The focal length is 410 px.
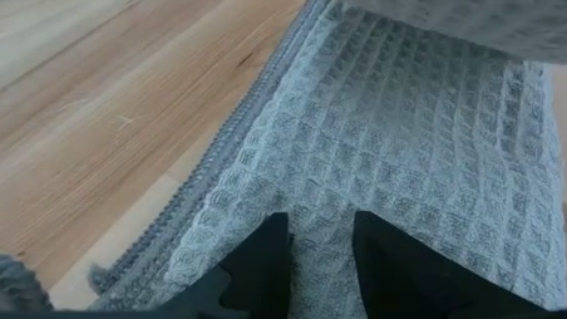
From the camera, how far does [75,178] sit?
0.409 ft

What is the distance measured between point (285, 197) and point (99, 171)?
60 millimetres

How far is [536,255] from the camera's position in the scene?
0.110m

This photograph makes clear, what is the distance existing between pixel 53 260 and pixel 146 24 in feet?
0.373

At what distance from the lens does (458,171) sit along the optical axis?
12.4cm

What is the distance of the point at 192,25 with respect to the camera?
0.595ft

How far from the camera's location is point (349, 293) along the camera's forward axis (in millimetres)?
103

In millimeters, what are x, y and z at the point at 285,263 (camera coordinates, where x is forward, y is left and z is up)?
(85, 0, -22)

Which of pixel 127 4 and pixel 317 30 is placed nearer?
pixel 317 30

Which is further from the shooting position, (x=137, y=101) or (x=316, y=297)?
(x=137, y=101)

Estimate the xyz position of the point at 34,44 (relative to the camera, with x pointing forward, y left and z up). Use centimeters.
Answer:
(16.7, 10.4, 4.8)

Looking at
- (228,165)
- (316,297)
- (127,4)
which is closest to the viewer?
(316,297)

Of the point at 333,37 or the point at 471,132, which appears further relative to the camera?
the point at 333,37

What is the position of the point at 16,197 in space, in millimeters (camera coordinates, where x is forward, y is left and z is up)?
(119, 79, -11)

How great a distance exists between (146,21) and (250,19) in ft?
0.153

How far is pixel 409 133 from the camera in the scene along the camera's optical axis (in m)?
0.133

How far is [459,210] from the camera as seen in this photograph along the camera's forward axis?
11.6 cm

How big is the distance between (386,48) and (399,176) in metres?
0.058

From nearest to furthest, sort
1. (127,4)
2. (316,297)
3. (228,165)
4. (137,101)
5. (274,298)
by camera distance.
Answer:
1. (274,298)
2. (316,297)
3. (228,165)
4. (137,101)
5. (127,4)

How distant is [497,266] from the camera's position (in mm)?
108

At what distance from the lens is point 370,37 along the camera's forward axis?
158mm

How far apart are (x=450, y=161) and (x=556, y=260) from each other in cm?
3.9

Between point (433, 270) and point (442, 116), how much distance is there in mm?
80
